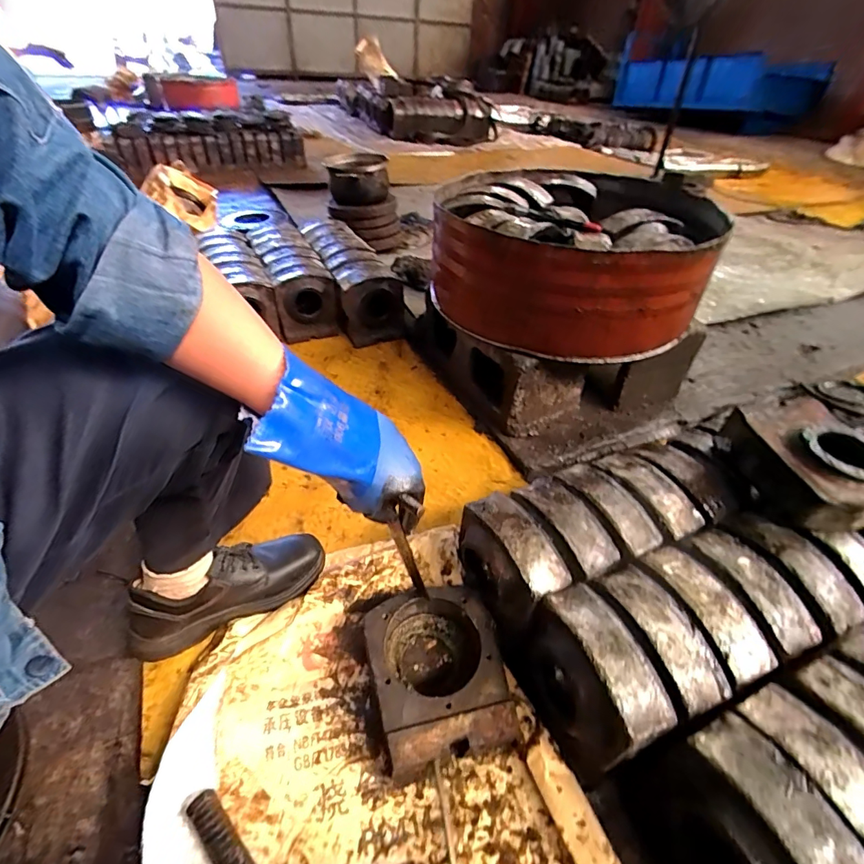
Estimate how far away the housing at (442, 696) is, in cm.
57.5
